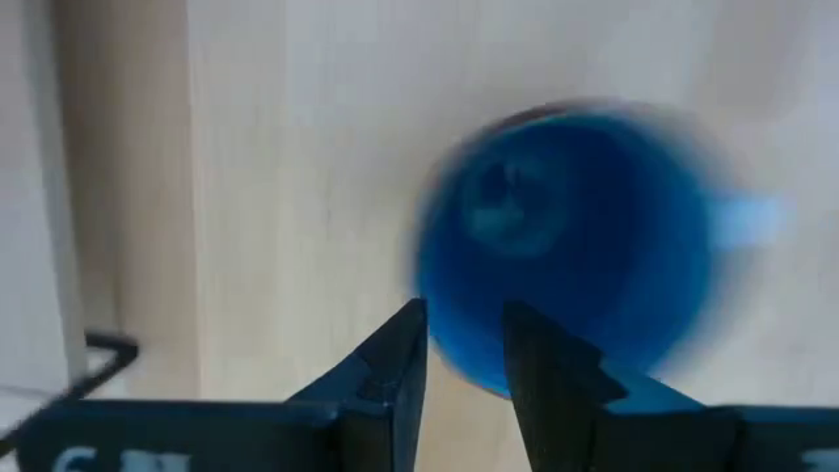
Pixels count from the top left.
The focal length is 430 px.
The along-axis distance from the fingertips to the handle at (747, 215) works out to 9.6 cm.
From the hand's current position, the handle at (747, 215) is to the right.
